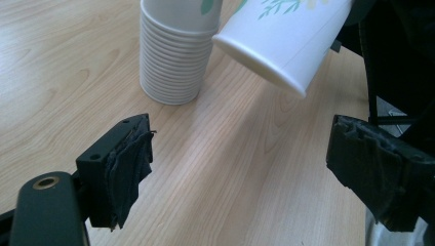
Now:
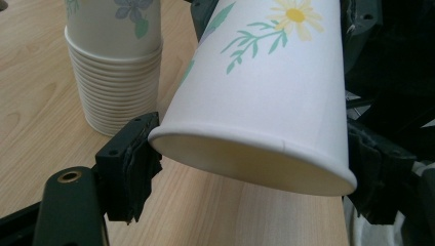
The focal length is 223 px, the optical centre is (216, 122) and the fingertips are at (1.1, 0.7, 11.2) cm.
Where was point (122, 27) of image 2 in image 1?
[191, 2]
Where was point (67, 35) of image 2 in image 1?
[142, 4]
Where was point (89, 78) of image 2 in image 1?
[153, 45]
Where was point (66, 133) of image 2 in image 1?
[123, 93]
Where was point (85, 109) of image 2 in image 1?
[142, 74]
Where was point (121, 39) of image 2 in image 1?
[188, 13]
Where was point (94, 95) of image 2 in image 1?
[154, 61]
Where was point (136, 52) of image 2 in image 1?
[198, 27]
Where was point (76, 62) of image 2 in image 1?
[145, 28]
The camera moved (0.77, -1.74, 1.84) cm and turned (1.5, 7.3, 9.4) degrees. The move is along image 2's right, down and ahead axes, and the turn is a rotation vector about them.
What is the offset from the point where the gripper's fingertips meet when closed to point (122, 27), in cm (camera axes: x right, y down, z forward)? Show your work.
Same point in image 1: (191, 2)
Lens distortion: small
Without the rotation = (191, 2) rotated by (-1.5, -7.3, -9.4) degrees = (143, 14)
Shift in x = 143 − 122 = 21 px
Pixels from centre = 143 − 216 = -73 px
Depth = (focal length × move right − pixels from centre × move ahead) / shift = (223 × 0.77 − (-73) × 1.84) / 21 = (171.71 − (-134.32)) / 21 = 306.03 / 21 = 14.6 cm
Right of the camera = (x − centre x) × depth / focal length = (122 − 216) × 14.6 / 223 = -6.2 cm
Down from the camera = (y − centre y) × depth / focal length = (27 − 122) × 14.6 / 223 = -6.2 cm
Offset = (right, down, depth) − fingertips = (-6.2, -6.2, 14.6) − (1.1, 0.7, 11.2) = (-7.3, -6.9, 3.4) cm
Between the fingers? no
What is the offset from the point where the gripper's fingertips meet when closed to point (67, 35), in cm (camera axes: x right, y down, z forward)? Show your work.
Same point in image 1: (142, 4)
Lens distortion: small
Without the rotation = (142, 4) rotated by (-1.5, -7.3, -9.4) degrees = (91, 21)
Shift in x = 91 − 67 = 24 px
Pixels from centre = 91 − 216 = -125 px
Depth = (focal length × move right − pixels from centre × move ahead) / shift = (223 × 0.77 − (-125) × 1.84) / 24 = (171.71 − (-230)) / 24 = 401.71 / 24 = 16.7 cm
Right of the camera ≈ -11.3 cm
Down from the camera ≈ -6.7 cm
Offset = (right, down, depth) − fingertips = (-11.3, -6.7, 16.7) − (1.1, 0.7, 11.2) = (-12.4, -7.4, 5.5) cm
Between the fingers? no
